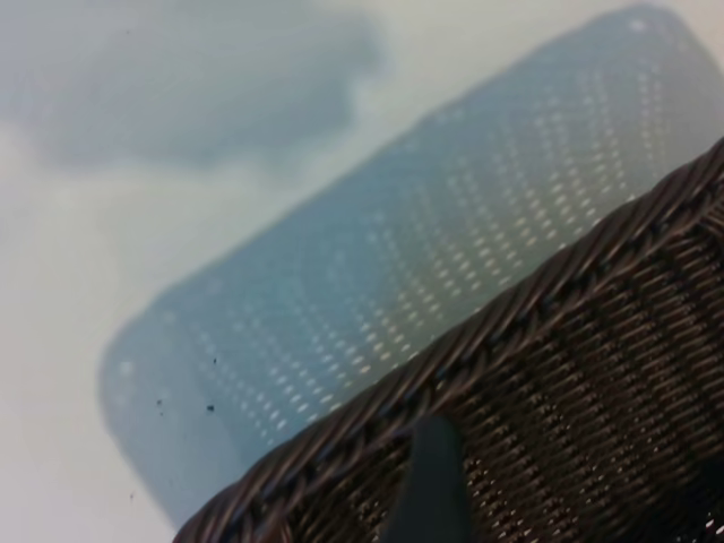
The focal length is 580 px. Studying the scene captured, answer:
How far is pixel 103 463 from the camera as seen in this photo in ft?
0.75

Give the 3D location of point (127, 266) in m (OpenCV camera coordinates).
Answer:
(-0.096, 0.004, 0.234)

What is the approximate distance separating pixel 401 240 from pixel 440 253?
0.059 ft

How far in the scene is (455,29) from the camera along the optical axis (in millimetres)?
242

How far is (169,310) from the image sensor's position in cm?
23.2

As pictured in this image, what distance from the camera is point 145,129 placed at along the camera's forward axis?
234 mm

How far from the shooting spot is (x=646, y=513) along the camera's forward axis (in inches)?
9.77

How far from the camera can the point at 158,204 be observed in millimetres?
236

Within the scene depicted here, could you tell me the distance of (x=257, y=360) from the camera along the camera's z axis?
0.24m

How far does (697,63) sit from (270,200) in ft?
0.63

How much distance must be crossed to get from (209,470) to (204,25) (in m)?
0.18

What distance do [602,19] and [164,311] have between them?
21.8 cm

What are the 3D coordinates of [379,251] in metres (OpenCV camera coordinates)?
(0.004, -0.002, 0.242)

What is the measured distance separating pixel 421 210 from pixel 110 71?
0.14 meters

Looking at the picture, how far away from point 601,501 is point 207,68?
0.24 m

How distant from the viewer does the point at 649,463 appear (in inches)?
9.73

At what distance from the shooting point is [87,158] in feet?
0.76

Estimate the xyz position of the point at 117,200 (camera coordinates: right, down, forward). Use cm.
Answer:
(-10.0, -2.2, 23.4)
